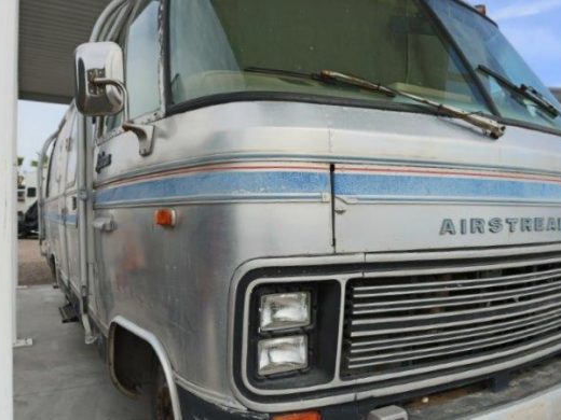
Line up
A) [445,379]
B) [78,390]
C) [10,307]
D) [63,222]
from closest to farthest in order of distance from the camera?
[10,307]
[445,379]
[78,390]
[63,222]

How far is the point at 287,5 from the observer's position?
2770 mm

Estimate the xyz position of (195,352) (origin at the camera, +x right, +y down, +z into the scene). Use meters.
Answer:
(-0.31, 0.52, 2.21)

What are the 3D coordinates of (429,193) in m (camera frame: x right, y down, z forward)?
(0.59, -0.07, 2.29)

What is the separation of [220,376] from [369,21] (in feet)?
6.14

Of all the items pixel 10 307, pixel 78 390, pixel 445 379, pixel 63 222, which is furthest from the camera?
pixel 63 222

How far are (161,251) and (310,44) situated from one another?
1131 mm

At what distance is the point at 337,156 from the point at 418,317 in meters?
0.69

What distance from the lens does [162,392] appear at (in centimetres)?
275

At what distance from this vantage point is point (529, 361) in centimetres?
266

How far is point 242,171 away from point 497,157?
1.16m

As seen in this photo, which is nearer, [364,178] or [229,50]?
[364,178]

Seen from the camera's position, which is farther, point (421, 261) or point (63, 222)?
point (63, 222)

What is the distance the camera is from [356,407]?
2190 mm

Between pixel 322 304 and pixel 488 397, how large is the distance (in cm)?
94

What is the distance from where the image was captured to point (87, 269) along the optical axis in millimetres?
4086

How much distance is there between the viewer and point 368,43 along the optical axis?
2854 millimetres

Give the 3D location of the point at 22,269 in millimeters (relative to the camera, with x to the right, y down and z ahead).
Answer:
(-5846, 1362, 14072)

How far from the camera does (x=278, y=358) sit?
2.12 m

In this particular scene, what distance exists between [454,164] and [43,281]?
10486 mm

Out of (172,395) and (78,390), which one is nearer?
(172,395)

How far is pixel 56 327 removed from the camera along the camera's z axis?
263 inches

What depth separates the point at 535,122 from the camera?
2.98 m
